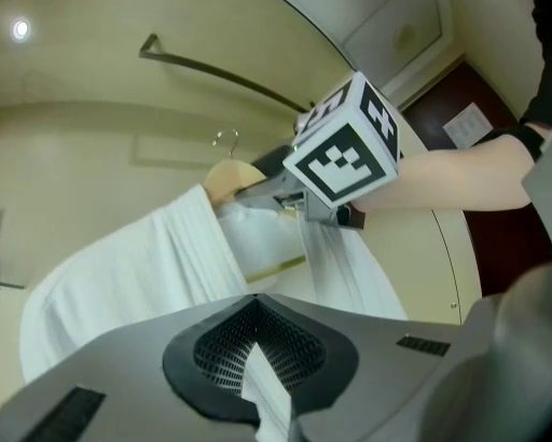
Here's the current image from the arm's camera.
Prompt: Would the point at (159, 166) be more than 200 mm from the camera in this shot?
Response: yes

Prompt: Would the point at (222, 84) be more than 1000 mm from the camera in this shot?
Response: no

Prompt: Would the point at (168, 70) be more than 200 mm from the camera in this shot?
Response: yes

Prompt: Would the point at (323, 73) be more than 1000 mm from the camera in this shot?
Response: no

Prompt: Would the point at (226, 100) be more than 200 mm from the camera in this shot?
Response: yes

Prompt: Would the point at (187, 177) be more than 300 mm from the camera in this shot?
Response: yes

